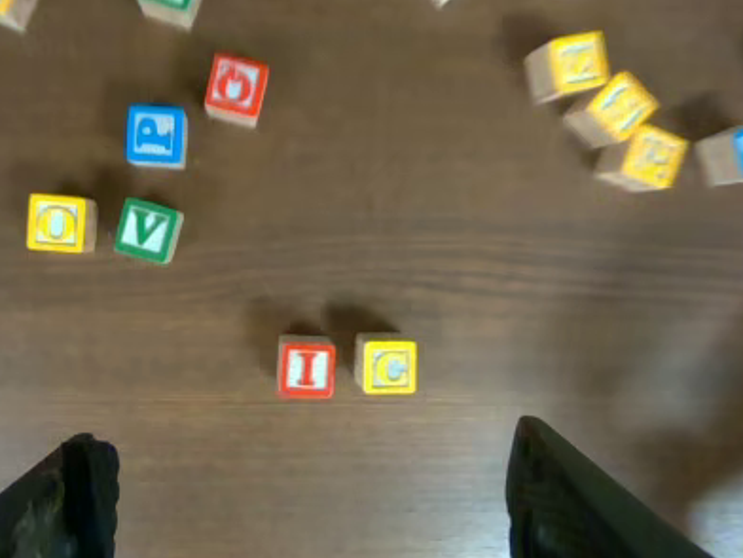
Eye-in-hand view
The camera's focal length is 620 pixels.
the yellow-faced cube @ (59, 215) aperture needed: 0.035 m
